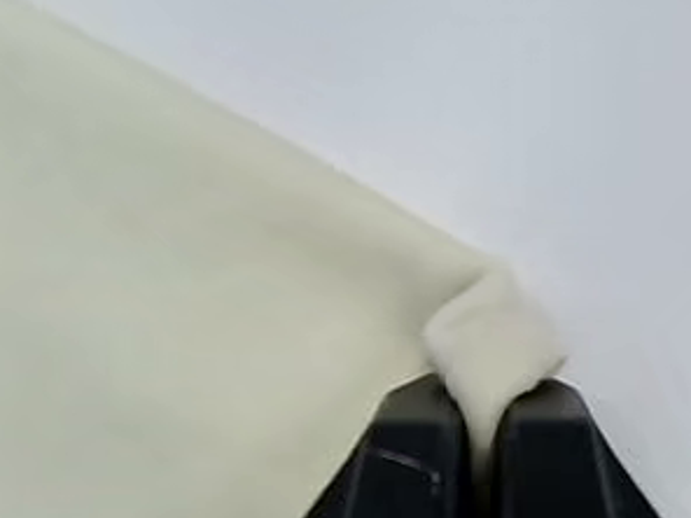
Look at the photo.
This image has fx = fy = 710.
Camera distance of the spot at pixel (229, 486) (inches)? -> 4.1
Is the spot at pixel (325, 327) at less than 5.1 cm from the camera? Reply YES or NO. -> NO
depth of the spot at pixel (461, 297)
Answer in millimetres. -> 97
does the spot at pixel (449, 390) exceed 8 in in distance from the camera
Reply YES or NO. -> NO
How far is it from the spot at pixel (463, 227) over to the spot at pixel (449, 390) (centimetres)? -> 2.7
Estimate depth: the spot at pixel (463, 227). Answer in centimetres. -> 10.2
